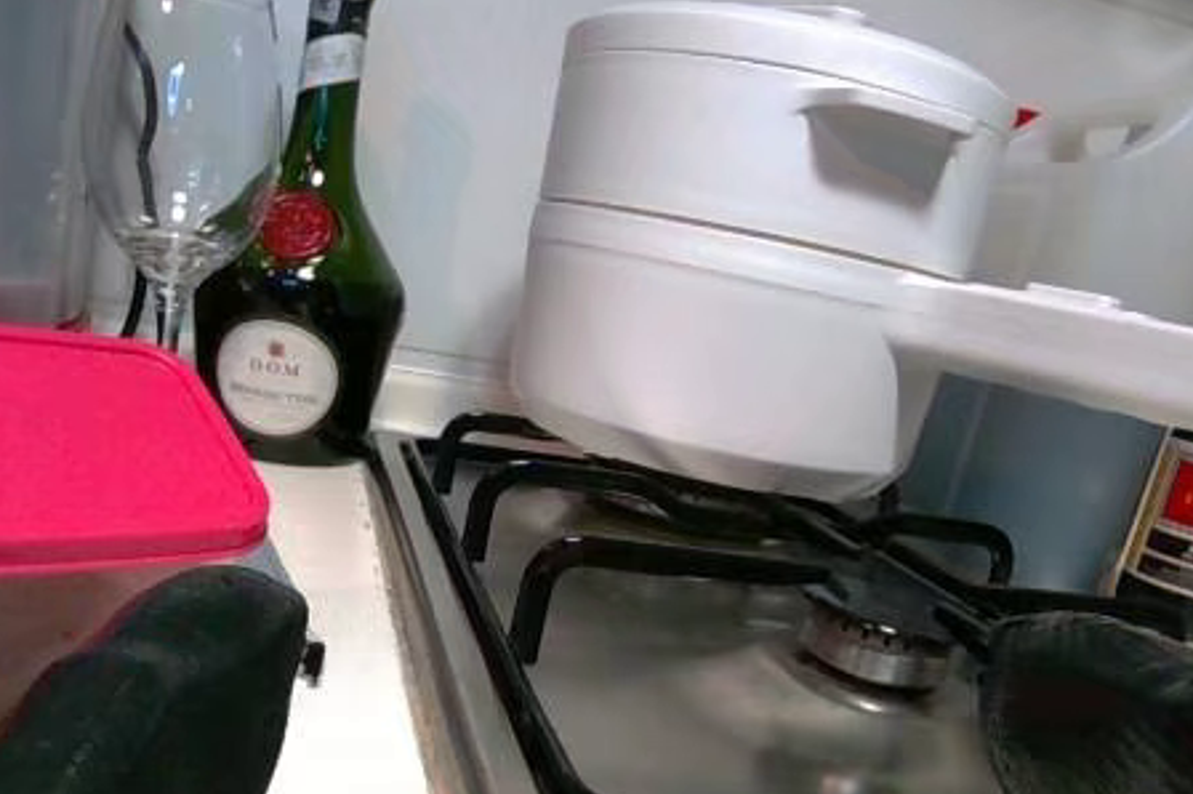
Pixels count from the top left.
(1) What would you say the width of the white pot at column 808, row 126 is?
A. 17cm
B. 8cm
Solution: B
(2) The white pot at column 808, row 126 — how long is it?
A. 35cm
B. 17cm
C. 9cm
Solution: B
